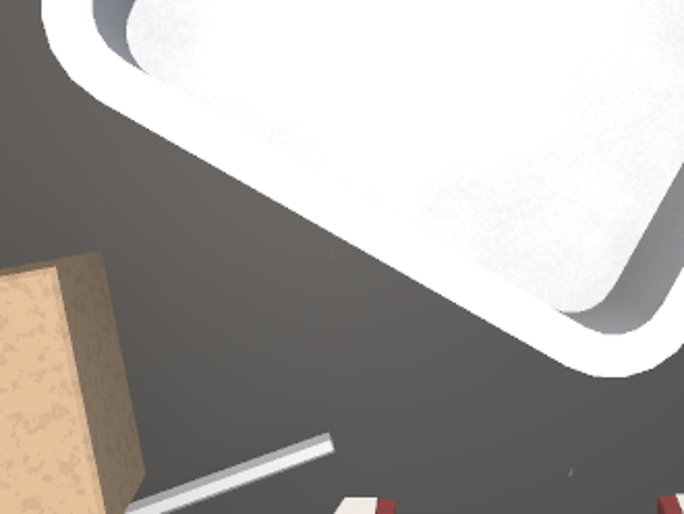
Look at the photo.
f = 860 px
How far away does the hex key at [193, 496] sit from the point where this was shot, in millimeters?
168 mm
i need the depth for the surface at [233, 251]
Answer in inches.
6.6 in
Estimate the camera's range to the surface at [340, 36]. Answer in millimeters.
161 mm
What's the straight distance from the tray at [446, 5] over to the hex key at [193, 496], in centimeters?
10.4 cm
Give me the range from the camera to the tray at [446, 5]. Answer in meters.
0.161 m
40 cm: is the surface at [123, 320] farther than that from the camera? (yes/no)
no
